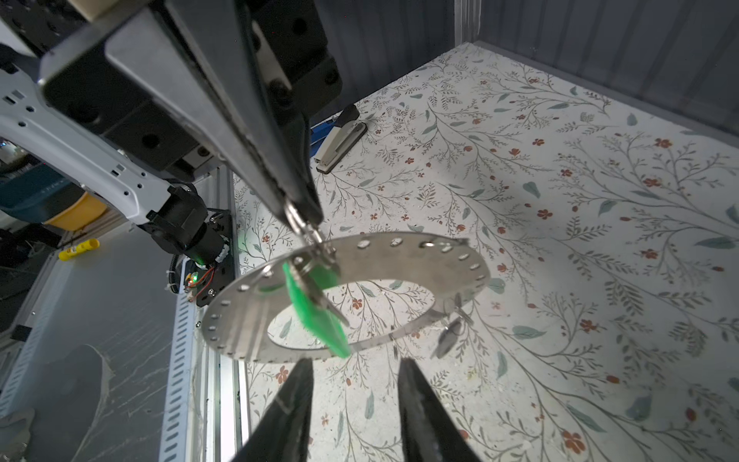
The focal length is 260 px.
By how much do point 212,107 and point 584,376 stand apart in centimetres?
36.5

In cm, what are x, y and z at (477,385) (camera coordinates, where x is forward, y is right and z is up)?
(27.7, 13.0, -16.1)

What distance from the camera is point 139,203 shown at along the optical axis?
1.223 feet

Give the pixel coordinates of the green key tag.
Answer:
(316, 316)

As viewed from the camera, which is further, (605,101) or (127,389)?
(605,101)

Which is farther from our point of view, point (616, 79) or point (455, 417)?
point (616, 79)

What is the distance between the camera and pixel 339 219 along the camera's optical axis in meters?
0.473

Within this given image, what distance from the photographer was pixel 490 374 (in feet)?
0.915

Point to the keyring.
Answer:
(399,260)

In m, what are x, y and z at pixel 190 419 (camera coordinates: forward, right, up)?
(0.349, -0.222, -0.245)

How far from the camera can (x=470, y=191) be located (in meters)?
0.420

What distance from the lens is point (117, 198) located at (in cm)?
36.5

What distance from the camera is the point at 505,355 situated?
0.284m

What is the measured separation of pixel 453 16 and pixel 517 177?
53.9 cm

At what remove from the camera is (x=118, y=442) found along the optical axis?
1.184 ft

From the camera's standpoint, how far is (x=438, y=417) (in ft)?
0.219

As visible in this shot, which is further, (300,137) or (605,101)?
(605,101)

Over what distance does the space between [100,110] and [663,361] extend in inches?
17.37

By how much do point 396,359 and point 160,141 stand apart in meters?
0.306
